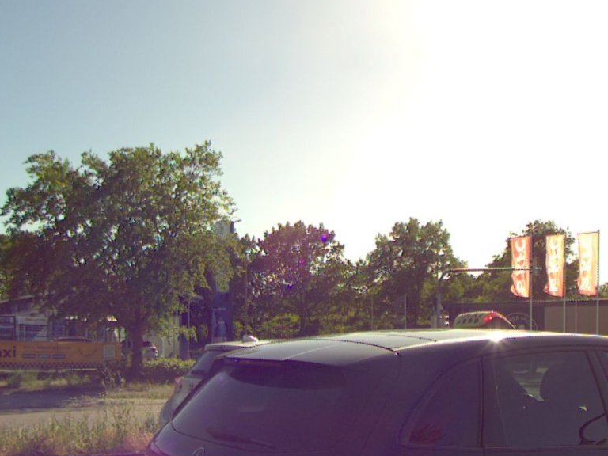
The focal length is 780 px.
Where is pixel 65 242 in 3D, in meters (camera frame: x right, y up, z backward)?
(-7.70, -0.45, -24.75)

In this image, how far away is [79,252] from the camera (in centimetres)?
2822

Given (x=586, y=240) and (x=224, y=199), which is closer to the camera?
(x=224, y=199)

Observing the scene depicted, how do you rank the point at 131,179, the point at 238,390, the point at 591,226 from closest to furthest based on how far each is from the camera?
the point at 238,390 < the point at 131,179 < the point at 591,226

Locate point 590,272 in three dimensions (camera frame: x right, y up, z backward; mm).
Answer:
(18569, -2890, -52276)

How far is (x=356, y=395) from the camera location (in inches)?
126

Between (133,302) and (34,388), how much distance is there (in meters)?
4.90

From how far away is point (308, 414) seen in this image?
2.74 meters

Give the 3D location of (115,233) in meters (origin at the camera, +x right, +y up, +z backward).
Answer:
(-6.44, -0.16, -26.33)

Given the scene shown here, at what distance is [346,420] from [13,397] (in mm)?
19890

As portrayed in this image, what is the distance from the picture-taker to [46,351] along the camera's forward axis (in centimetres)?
3037

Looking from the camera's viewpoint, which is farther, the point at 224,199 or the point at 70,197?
the point at 224,199

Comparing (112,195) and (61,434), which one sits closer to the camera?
(61,434)

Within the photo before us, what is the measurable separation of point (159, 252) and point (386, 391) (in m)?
24.8

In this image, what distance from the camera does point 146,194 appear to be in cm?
2605

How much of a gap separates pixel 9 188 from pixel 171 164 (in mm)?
5680

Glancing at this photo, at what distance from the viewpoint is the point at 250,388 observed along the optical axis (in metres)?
2.50

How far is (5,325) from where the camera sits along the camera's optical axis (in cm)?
3550

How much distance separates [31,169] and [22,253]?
3.01 m

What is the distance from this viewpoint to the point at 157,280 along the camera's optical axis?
88.1ft

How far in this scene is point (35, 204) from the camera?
2518 cm

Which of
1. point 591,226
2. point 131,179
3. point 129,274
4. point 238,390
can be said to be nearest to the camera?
point 238,390

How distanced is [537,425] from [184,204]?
25.4 metres
